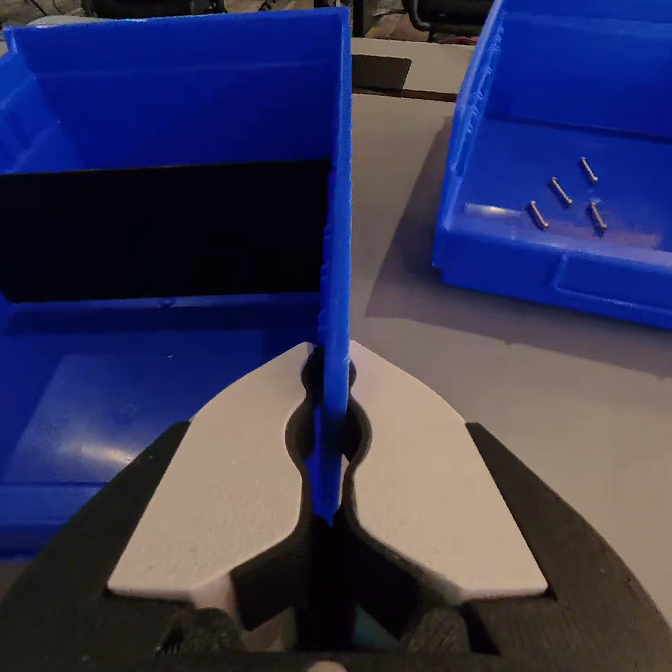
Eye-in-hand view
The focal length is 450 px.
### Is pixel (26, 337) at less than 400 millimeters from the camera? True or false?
true

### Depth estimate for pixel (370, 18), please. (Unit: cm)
328.6 centimeters

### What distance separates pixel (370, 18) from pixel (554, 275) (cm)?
368.4 centimeters

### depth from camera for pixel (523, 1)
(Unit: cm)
39.2 centimeters

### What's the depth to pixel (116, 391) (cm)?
22.0 centimeters

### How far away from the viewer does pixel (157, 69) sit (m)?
0.304 meters

